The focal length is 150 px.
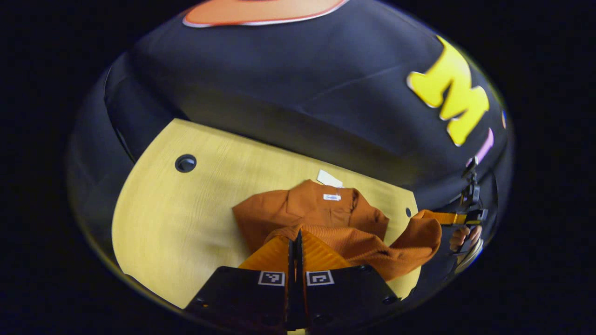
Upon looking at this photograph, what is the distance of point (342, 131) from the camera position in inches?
9.80

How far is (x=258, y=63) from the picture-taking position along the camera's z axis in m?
0.136

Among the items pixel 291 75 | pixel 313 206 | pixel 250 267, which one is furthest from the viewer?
pixel 313 206

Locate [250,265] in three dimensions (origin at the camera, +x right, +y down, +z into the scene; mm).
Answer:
(-30, 69, 73)

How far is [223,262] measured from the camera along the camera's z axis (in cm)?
16.7

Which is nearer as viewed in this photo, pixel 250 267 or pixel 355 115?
pixel 250 267

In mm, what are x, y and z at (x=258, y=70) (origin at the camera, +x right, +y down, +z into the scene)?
(-50, -146, 146)

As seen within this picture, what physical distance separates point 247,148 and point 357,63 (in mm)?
266

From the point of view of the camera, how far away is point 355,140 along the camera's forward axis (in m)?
0.265

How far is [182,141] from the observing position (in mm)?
245

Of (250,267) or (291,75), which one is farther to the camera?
(291,75)

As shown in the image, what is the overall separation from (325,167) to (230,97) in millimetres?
273

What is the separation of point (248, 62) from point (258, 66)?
15 mm

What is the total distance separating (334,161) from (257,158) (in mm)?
181

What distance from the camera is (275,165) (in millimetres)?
305

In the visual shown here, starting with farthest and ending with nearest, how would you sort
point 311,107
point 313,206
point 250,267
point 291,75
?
point 313,206 → point 311,107 → point 291,75 → point 250,267

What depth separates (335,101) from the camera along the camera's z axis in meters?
0.192

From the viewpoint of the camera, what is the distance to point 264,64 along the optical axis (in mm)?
138

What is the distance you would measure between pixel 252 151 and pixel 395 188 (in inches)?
18.92

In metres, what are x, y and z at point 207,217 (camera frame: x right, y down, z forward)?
(-0.146, 0.086, 0.200)

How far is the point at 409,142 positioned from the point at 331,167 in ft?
0.658

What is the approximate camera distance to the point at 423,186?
42.9 centimetres

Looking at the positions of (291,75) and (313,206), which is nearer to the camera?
(291,75)
